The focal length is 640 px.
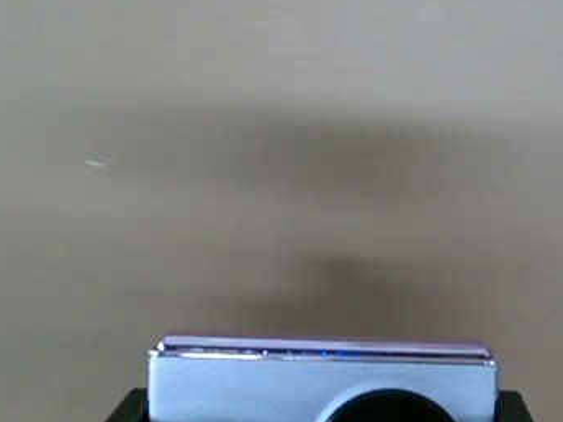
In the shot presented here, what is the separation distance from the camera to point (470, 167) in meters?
0.26

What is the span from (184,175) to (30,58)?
82mm

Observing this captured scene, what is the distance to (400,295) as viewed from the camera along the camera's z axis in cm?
27.5

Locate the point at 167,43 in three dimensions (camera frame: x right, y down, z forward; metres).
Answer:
(-0.047, -0.070, 0.269)

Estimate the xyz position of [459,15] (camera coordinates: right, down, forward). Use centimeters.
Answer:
(7.1, -7.9, 24.4)

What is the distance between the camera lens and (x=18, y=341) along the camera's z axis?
31.2 centimetres

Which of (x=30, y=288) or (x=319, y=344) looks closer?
(x=319, y=344)

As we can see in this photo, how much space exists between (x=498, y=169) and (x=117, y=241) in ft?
0.55

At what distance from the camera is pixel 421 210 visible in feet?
0.87

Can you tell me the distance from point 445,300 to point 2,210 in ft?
0.66

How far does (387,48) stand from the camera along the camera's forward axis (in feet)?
0.83

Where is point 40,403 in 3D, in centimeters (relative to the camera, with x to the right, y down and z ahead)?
(-11.1, 8.9, 31.7)

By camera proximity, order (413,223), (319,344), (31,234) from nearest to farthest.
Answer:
(319,344) → (413,223) → (31,234)

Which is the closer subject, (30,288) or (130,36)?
(130,36)

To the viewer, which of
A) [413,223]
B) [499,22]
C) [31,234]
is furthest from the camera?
[31,234]

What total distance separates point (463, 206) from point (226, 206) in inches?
4.01

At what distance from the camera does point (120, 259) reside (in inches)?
11.60

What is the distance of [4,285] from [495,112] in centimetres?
23.1

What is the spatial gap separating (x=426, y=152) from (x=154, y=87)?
0.12 m

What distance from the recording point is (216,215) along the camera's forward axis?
11.11 inches

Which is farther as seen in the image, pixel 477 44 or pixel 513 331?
pixel 513 331

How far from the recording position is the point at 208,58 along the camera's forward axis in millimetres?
267

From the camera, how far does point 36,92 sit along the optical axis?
0.28 m
